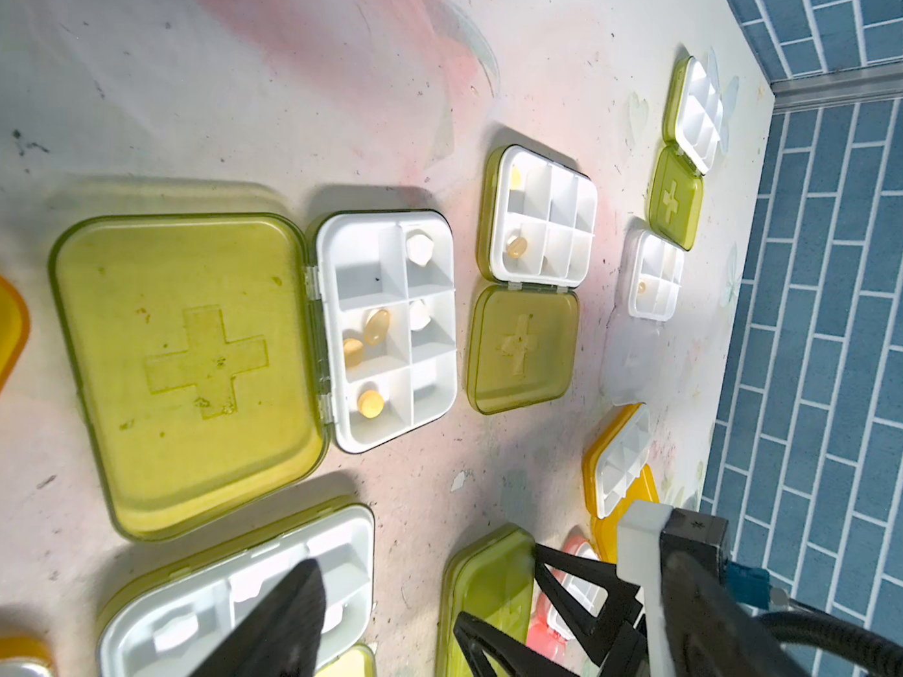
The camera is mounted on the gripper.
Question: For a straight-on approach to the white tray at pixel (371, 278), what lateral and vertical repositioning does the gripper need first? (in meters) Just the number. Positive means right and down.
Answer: -0.049, -0.021

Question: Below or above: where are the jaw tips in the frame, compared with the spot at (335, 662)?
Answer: above

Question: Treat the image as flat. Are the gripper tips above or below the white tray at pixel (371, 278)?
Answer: below

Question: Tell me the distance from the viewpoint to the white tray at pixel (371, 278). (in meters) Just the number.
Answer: 0.177

